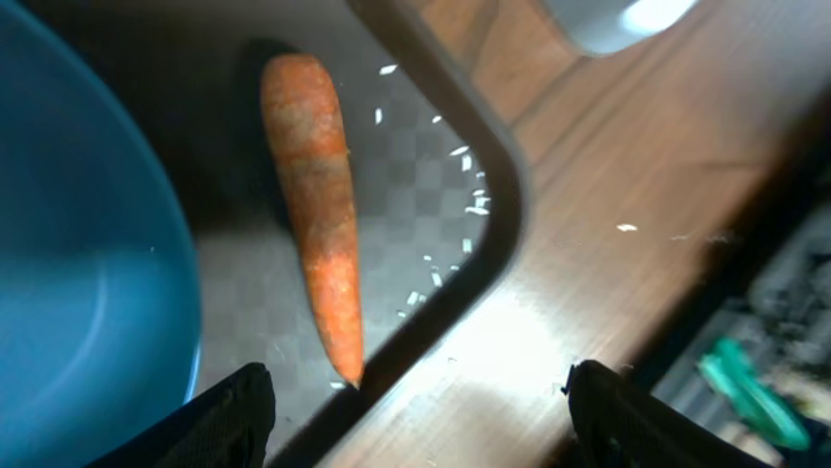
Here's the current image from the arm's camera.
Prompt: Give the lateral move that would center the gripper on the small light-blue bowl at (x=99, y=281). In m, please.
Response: Around 0.117 m to the left.

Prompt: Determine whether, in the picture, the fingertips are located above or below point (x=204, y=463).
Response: In the picture, the fingertips are above point (x=204, y=463).

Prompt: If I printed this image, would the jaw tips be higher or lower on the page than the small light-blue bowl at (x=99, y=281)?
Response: The jaw tips are lower in the image.

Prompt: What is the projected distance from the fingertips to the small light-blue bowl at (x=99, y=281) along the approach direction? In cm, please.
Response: Still 6.0 cm.

